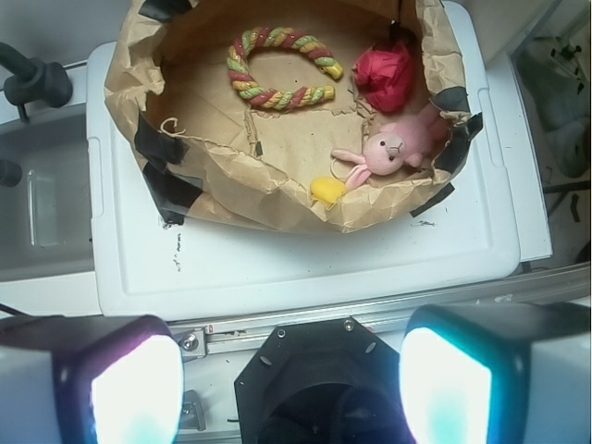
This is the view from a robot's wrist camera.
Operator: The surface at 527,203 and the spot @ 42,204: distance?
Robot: ~49.2cm
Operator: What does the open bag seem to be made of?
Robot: Brown paper
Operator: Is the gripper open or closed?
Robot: The gripper is open, with its two fingers held well apart.
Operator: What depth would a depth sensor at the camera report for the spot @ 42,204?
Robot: ~29.7cm
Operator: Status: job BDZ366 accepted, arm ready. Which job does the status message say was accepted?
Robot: The accepted job is BDZ366.
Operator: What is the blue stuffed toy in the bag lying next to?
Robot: The stuffed toy is pink, not blue, and it lies next to a small yellow object.
